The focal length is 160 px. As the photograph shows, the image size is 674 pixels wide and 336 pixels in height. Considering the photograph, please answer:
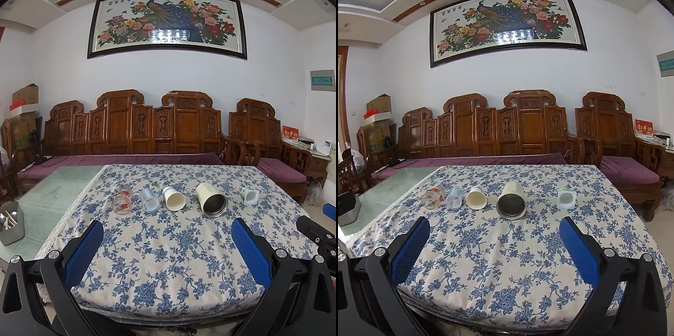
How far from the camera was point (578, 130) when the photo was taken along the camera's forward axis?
144.7cm

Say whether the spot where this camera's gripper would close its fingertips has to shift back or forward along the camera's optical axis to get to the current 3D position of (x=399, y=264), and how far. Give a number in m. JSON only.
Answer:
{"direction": "back", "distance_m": 0.070}

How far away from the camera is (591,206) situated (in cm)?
49.3

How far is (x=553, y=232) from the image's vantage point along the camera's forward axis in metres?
0.40

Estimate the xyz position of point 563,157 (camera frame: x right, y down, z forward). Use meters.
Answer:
(0.517, -0.093, 1.354)

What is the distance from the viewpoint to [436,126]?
5.650 ft

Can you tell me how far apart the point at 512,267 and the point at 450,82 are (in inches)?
74.64

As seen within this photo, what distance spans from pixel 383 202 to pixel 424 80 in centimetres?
171.1

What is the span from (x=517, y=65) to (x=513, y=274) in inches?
68.50

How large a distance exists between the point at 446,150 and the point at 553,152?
1.16 m

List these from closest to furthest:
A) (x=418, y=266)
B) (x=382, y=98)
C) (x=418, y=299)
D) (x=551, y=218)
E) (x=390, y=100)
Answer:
(x=418, y=299), (x=418, y=266), (x=551, y=218), (x=382, y=98), (x=390, y=100)

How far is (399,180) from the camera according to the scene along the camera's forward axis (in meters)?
0.85

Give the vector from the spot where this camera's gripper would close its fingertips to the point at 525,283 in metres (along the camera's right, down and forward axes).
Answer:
(0.052, 0.193, 0.136)

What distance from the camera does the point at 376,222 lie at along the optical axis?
0.43 m

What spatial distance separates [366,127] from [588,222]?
8.049 ft

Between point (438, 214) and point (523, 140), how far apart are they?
47.03 inches

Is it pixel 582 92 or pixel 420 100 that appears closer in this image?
pixel 582 92

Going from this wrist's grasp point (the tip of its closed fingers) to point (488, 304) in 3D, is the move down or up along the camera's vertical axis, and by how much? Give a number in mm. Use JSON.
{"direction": "down", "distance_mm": 215}

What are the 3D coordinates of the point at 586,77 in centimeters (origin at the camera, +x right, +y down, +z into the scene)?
(86.9, -96.1, 132.1)

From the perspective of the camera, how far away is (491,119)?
159.2cm

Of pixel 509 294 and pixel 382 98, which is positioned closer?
pixel 509 294

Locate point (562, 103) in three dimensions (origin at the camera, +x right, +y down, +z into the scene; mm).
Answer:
(581, -656, 1468)

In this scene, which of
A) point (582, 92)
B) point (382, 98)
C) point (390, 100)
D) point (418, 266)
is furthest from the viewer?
point (390, 100)

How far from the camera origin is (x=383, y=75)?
1671 millimetres

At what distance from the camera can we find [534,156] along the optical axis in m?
1.43

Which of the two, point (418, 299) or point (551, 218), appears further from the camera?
point (551, 218)

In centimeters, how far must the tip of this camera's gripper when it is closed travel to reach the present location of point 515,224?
35.1
